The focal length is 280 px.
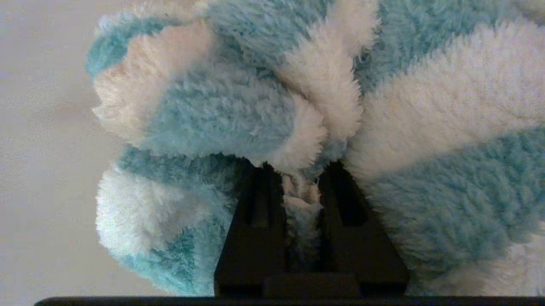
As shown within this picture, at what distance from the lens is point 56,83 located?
13.2 centimetres

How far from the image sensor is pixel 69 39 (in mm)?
136

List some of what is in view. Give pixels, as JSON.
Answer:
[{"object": "fluffy blue-and-white cloth", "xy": [239, 119]}]

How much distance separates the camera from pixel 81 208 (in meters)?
0.12

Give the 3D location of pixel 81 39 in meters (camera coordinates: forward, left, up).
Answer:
(0.137, 0.097, 0.059)

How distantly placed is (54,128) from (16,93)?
25 mm

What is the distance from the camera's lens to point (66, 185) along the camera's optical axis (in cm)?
12.5

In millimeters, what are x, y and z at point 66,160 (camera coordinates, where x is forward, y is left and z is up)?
(127, 97, -2)

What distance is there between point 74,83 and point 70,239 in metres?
0.07

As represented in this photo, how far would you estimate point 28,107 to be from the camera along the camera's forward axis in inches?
5.08

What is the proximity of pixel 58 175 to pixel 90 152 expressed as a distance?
0.056 feet

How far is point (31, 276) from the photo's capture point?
0.12 metres

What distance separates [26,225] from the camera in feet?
0.40

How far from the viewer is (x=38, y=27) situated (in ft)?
0.45
